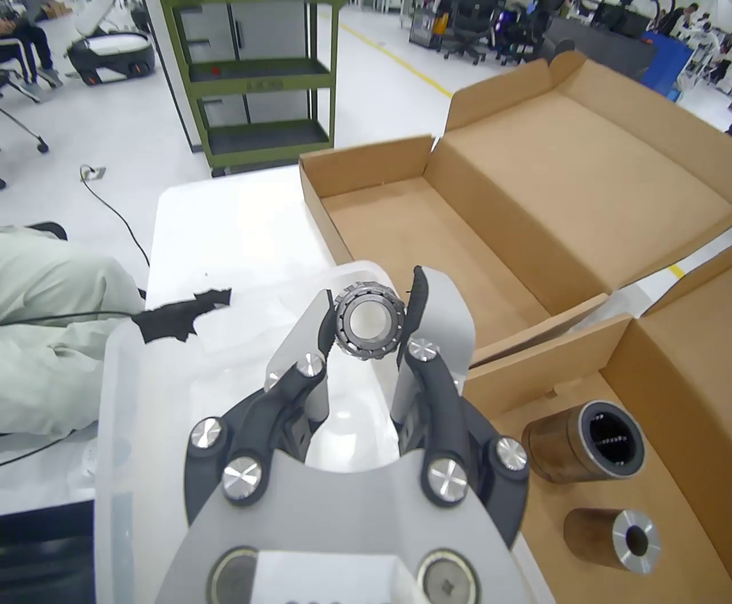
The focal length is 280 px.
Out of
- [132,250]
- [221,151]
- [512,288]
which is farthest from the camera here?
[221,151]

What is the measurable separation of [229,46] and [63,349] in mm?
1464

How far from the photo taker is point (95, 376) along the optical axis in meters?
0.400

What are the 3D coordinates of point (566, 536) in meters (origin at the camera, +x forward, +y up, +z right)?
(0.184, -0.182, 0.155)

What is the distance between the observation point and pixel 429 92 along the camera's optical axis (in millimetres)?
2160

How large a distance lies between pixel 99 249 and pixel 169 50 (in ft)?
2.933

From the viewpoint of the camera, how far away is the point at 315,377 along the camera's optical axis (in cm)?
8.4

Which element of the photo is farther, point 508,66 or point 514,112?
point 508,66

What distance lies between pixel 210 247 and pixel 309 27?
1.464 m

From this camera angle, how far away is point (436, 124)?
71.44 inches

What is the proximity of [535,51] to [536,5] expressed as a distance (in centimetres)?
57.7

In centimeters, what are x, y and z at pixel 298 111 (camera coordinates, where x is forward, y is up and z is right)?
(149.3, 100.5, -34.0)

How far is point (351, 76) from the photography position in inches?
89.60

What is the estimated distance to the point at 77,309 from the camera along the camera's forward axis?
17.13 inches

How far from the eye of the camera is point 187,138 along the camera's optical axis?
147.1 centimetres

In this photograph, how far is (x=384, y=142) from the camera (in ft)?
1.239

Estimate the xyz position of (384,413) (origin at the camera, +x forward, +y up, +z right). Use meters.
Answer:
(0.240, -0.108, 0.022)

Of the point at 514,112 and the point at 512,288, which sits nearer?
the point at 512,288

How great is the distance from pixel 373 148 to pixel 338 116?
5.737 feet

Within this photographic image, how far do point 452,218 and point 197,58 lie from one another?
154.6 centimetres

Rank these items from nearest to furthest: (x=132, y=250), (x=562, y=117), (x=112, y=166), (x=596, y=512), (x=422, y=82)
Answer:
1. (x=596, y=512)
2. (x=562, y=117)
3. (x=132, y=250)
4. (x=112, y=166)
5. (x=422, y=82)

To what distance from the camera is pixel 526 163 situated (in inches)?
13.36

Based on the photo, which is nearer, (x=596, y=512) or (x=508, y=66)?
(x=596, y=512)
